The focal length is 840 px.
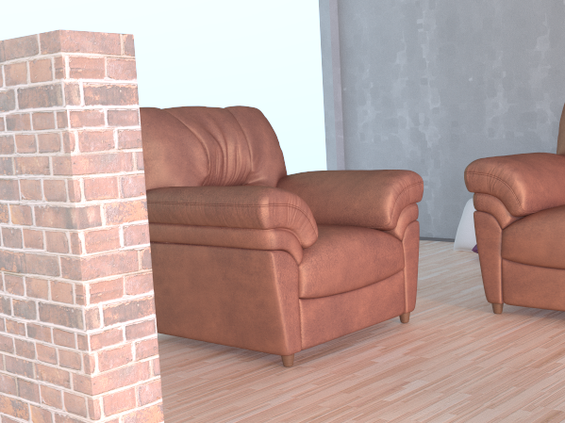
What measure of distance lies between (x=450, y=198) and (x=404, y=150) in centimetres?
49

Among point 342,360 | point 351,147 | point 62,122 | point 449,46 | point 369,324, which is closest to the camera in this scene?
point 62,122

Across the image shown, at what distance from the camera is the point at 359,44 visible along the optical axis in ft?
19.5

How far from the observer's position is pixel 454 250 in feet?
17.0

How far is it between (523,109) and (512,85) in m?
0.17

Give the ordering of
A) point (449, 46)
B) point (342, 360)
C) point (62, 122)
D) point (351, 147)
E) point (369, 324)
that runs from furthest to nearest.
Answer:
point (351, 147)
point (449, 46)
point (369, 324)
point (342, 360)
point (62, 122)

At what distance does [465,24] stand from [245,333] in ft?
10.4

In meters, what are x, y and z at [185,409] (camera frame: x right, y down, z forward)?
(-0.29, 0.59, 2.50)

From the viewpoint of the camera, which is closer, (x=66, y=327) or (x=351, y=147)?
(x=66, y=327)

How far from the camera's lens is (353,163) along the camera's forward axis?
609 centimetres

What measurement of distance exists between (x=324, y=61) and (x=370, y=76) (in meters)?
0.37

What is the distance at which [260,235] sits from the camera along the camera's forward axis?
109 inches

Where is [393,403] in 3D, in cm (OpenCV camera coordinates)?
(33, 56, 242)

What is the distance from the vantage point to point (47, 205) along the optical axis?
6.77ft

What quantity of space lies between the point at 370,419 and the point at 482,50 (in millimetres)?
3513

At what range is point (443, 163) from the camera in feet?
18.2

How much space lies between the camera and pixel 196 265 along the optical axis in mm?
3012

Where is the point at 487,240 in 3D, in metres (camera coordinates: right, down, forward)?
(0.84, 0.12, 3.40)

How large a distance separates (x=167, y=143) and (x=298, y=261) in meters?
0.78

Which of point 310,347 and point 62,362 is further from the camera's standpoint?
point 310,347

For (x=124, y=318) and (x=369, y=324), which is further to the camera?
(x=369, y=324)

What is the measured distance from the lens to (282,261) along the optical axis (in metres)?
2.78

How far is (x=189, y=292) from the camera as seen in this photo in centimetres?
308
